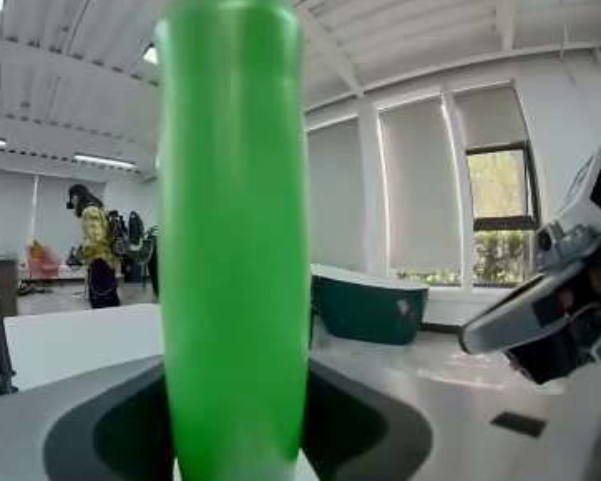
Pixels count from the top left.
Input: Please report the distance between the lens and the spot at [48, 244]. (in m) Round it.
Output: Somewhere near 3.22 m.
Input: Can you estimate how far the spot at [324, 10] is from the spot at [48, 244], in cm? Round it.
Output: 566 cm
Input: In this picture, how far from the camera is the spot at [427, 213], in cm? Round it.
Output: It's about 276 cm away.
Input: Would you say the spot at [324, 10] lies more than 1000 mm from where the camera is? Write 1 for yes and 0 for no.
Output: 1
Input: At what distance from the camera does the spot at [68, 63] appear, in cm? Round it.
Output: I'd say 148 cm.
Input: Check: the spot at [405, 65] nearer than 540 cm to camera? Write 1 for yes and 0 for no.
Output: 1
